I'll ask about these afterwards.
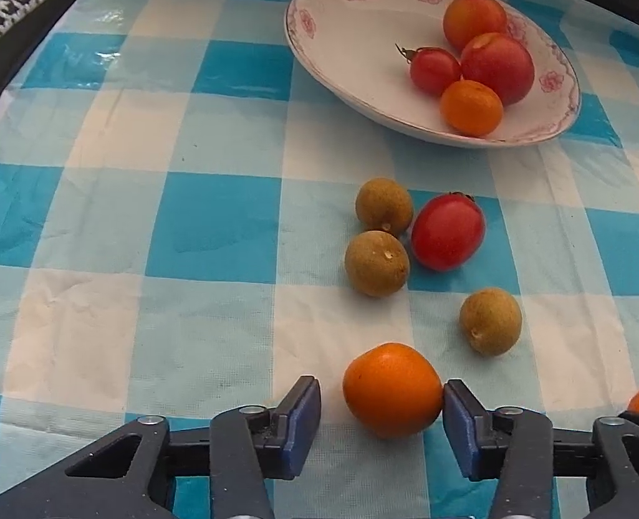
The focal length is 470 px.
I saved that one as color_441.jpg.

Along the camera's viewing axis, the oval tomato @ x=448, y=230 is 191mm out.
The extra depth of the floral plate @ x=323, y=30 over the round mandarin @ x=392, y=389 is 133mm.
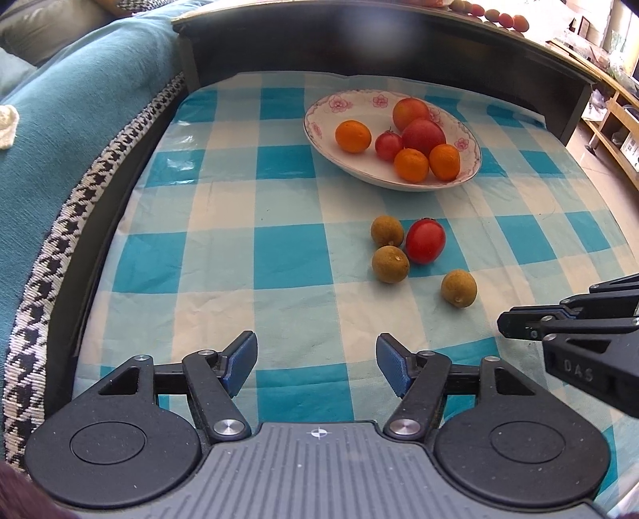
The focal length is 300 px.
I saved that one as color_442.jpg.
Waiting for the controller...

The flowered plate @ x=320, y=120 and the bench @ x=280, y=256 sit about 166mm from each other.
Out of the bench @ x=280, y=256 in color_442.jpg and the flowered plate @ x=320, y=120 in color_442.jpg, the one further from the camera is the flowered plate.
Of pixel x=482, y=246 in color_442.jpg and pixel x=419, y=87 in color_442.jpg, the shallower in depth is pixel x=482, y=246 in color_442.jpg.
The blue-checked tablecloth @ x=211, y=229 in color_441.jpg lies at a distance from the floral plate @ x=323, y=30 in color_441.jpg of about 153mm.
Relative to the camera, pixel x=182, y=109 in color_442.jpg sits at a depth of 315mm.
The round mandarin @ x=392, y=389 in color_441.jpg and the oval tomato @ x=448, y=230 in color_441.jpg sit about 82mm from each other.
